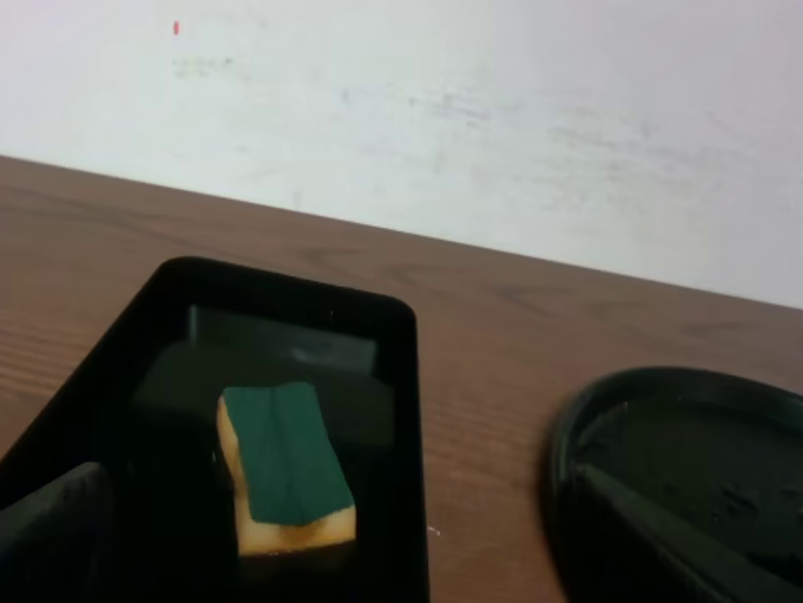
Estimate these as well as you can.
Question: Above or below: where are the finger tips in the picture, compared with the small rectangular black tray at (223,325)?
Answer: The finger tips appear below the small rectangular black tray at (223,325) in the picture.

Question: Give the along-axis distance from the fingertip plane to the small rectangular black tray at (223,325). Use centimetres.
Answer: I'd say 28.3 centimeters.

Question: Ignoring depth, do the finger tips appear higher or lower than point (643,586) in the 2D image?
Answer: The finger tips are higher in the 2D image.

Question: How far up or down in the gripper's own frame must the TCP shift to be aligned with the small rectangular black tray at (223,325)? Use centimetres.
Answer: It's 12.1 centimeters down.

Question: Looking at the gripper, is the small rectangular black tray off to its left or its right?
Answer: Left, no doubt.

